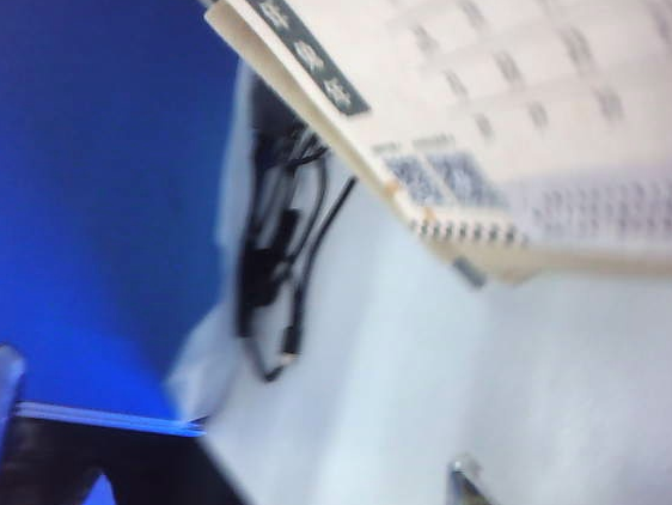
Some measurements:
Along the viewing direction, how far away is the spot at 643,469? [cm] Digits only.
12.9
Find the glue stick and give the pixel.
no glue stick visible
